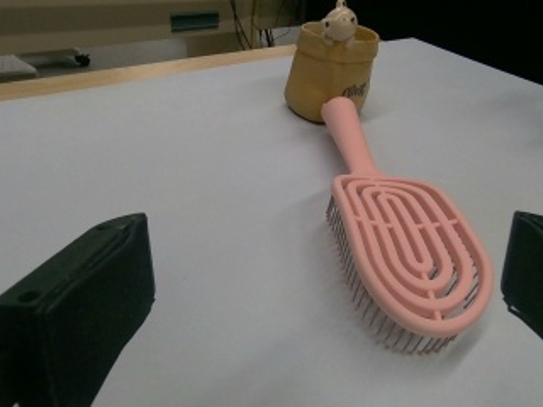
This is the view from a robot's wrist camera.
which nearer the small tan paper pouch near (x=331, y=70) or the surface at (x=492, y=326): surface at (x=492, y=326)
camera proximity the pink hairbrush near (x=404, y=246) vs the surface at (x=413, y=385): surface at (x=413, y=385)
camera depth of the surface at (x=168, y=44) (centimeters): 214.9
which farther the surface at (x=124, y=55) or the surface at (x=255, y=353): surface at (x=124, y=55)
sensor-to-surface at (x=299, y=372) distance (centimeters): 16.5
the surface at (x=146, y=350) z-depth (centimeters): 16.8
